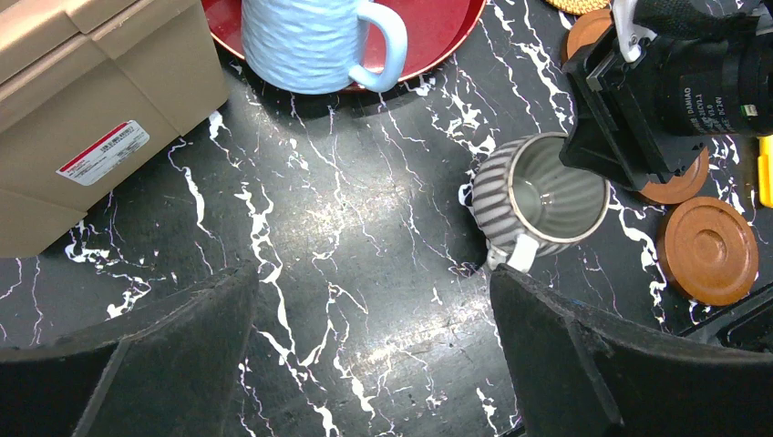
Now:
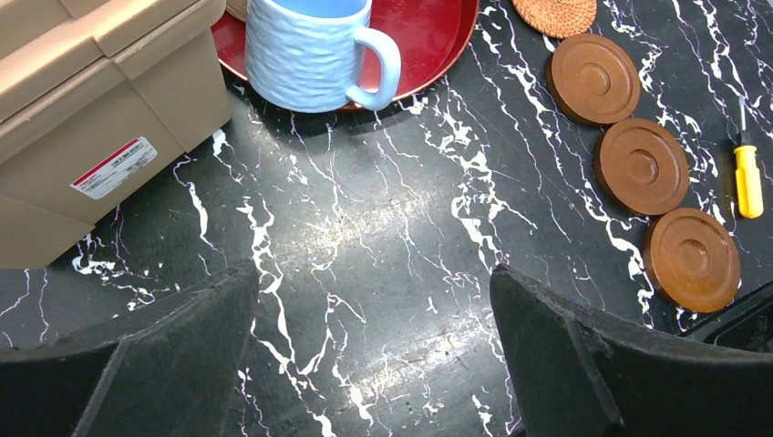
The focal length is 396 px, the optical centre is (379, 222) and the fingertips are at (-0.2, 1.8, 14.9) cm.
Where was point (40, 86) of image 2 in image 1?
[9, 67]
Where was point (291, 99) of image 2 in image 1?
[290, 80]
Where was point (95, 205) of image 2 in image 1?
[85, 191]
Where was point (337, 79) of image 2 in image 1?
[339, 58]
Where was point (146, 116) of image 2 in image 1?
[135, 98]
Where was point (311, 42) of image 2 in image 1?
[311, 18]
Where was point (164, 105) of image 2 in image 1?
[154, 86]
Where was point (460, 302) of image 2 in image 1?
[466, 293]
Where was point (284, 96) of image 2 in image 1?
[283, 76]
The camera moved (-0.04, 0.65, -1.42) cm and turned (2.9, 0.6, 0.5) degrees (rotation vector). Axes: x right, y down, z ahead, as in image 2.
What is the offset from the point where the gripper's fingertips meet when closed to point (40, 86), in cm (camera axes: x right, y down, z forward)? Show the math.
In image 1: (9, 67)
Lens distortion: small
Without the rotation = (9, 67) rotated by (-2.9, -0.6, -0.5) degrees = (7, 91)
Shift in x = 7 - 40 = -33 px
Pixels from centre = 7 - 379 = -372 px
Depth = (focal length × move right - pixels from centre × move ahead) / shift = (396 × (-0.04) - (-372) × (-1.42)) / (-33) = (-15.84 - 528.24) / (-33) = -544.08 / (-33) = 16.5 cm
Right of the camera ≈ -14.4 cm
Down from the camera ≈ -5.7 cm
Offset = (right, down, depth) - fingertips = (-14.4, -5.7, 16.5) - (-0.2, 1.8, 14.9) = (-14.2, -7.5, 1.6) cm
Would closing now pinch that exact spot? no
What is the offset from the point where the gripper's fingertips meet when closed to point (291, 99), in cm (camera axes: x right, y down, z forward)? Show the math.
In image 1: (290, 80)
Lens distortion: small
Without the rotation = (290, 80) rotated by (-2.9, -0.6, -0.5) degrees = (286, 103)
Shift in x = 286 - 291 = -5 px, too small to triangulate
Depth ≈ 32.0 cm
Right of the camera = (x - centre x) × depth / focal length = (291 - 379) × 32.0 / 396 = -7.1 cm
Down from the camera = (y - centre y) × depth / focal length = (99 - 222) × 32.0 / 396 = -9.9 cm
Offset = (right, down, depth) - fingertips = (-7.1, -9.9, 32.0) - (-0.2, 1.8, 14.9) = (-6.9, -11.7, 17.1) cm
Would closing now pinch that exact spot? no
